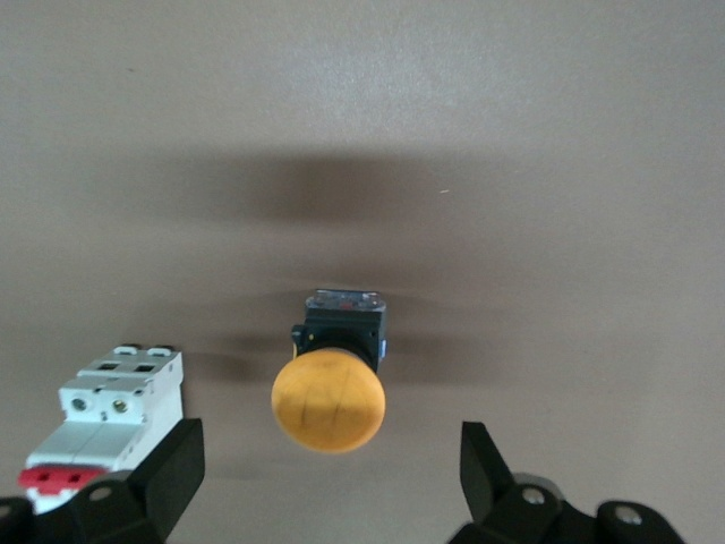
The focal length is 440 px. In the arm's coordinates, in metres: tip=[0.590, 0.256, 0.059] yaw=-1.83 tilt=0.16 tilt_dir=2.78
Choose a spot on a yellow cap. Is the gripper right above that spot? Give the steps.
Yellow cap: pixel (329, 397)
Where the gripper would land: (336, 433)
Gap right in the picture: about 0.000 m
Gap up in the picture: about 0.024 m
Picture right, in the arm's axes = (cos(yaw), sin(yaw)) = (cos(-1.83), sin(-1.83)) = (-0.256, -0.967)
Picture up, in the arm's axes = (-sin(yaw), cos(yaw)) = (0.967, -0.256)
Move = gap right * picture right + gap up * picture up = 0.000 * (-0.256, -0.967) + 0.024 * (0.967, -0.256) = (0.023, -0.006) m
Goal = tip + move = (0.590, 0.256) + (0.023, -0.006) = (0.613, 0.250) m
Length of the move = sqrt(0.023^2 + (-0.006)^2) = 0.024 m
Lined up (within 0.02 m)? 0.024 >= 0.02, so no
